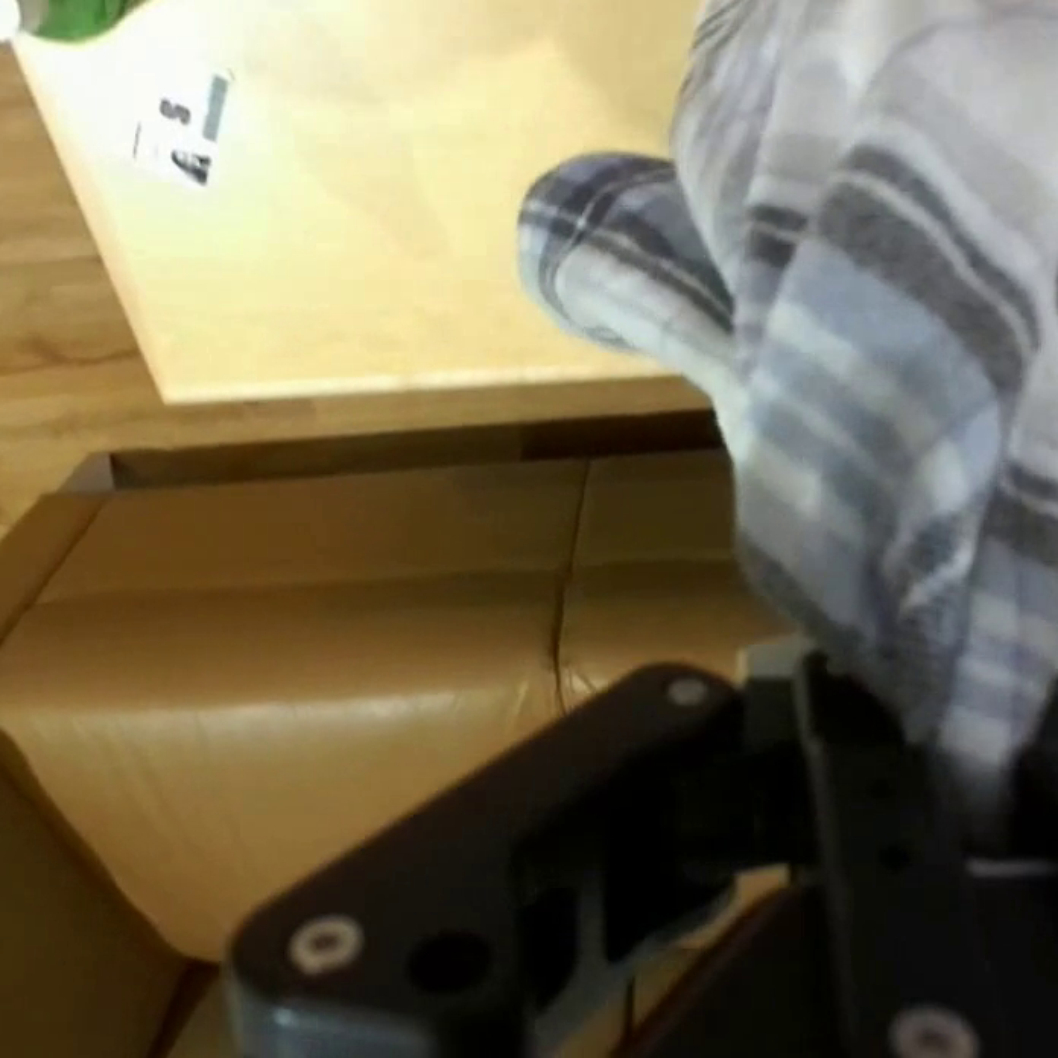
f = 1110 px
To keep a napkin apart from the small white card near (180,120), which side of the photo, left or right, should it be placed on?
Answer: Right.
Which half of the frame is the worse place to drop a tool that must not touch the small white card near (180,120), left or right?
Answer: Left.
